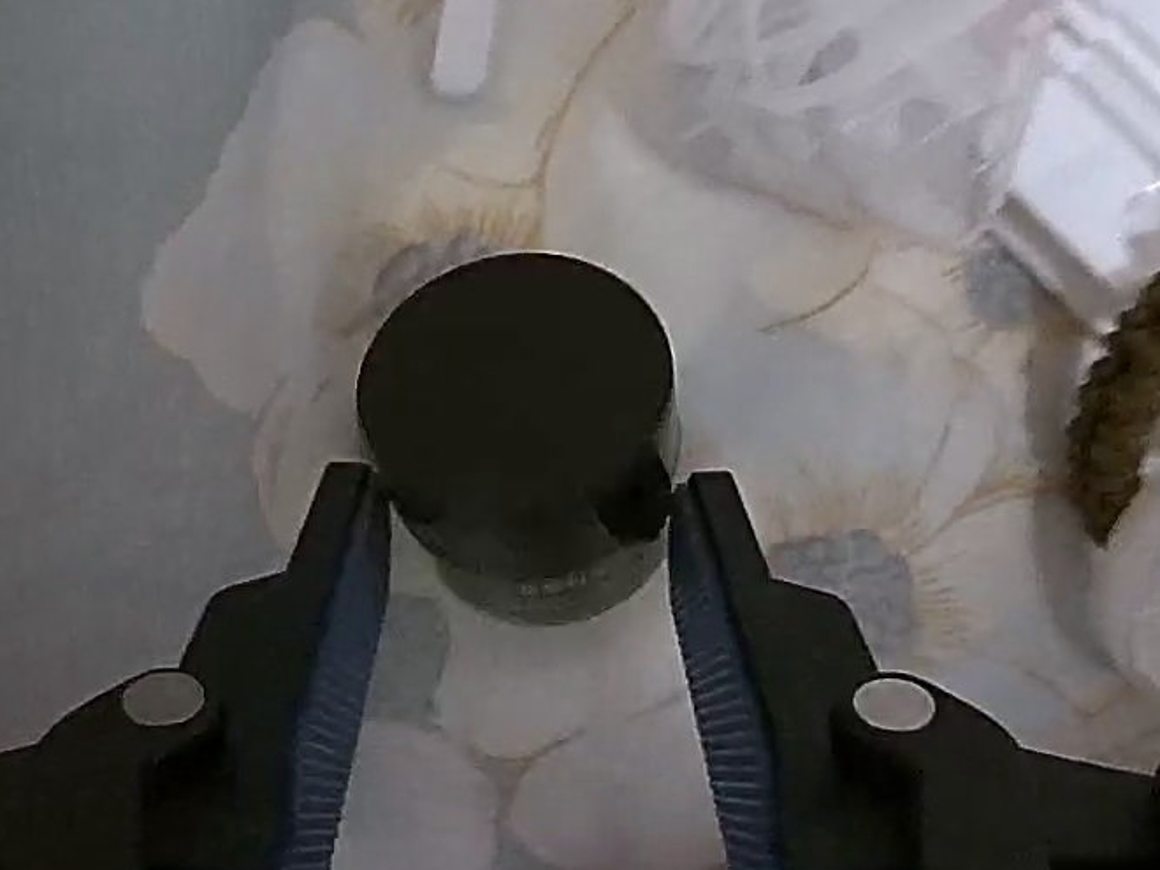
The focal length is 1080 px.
Q1. Would someone who claims the white clip lies right of the image centre be mistaken?
Options: no | yes
A1. no

Q2. Is it wrong to say that the black round jar sits left of the white clip from the camera's point of view?
Options: no | yes
A2. no

Q3. A curtain is raised over the photo from its bottom edge. Which of the black round jar or the white clip gets covered first?
Options: the white clip | the black round jar
A3. the black round jar

Q4. Which way should the floral cloth at (6, 32) be pushed to move it toward the middle of the photo, left or right?
Options: left | right
A4. right

